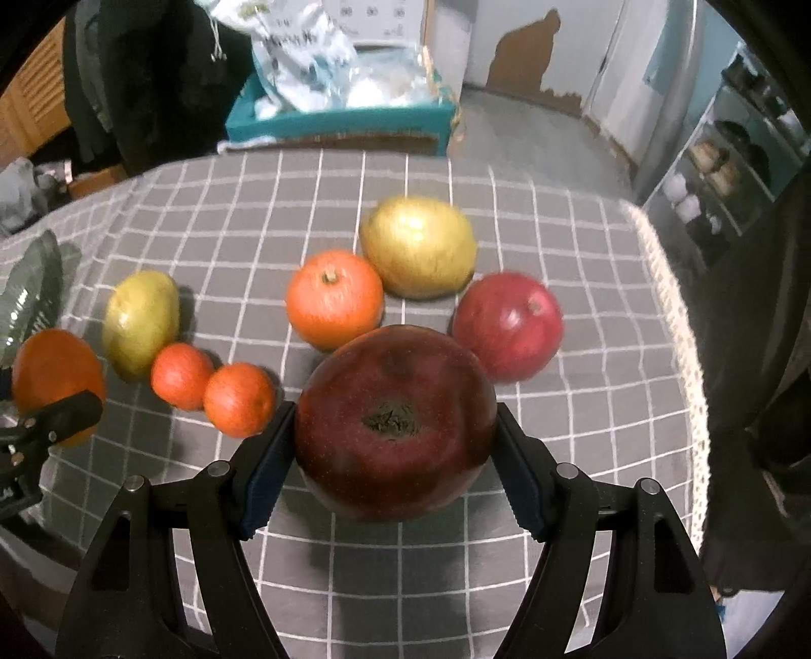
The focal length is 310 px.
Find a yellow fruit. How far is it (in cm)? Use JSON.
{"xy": [418, 243], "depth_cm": 17.9}
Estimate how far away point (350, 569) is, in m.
0.139
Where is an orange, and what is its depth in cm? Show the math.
Location: (333, 300)
Edges: (289, 321), (378, 274)
Apparent size = sqrt((378 - 289)^2 + (321 - 274)^2) = 101 px
True size ≈ 6.0 cm
Depth = focal length * true size / apparent size = 310 * 6.0 / 101 = 18.4 cm
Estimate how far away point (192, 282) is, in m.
0.220
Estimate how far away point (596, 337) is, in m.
0.214
